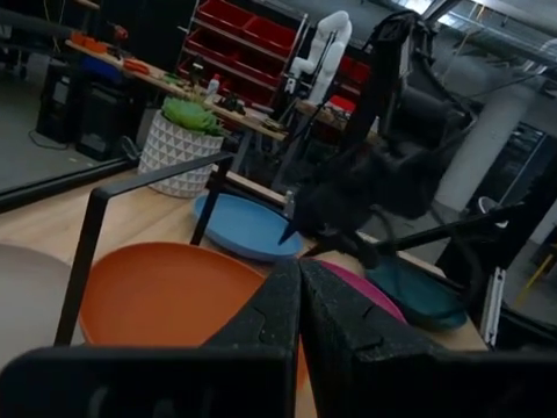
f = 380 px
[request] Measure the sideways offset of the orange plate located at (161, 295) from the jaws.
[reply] 108 mm left.
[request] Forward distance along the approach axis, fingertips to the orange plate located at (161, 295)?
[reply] 200 mm.
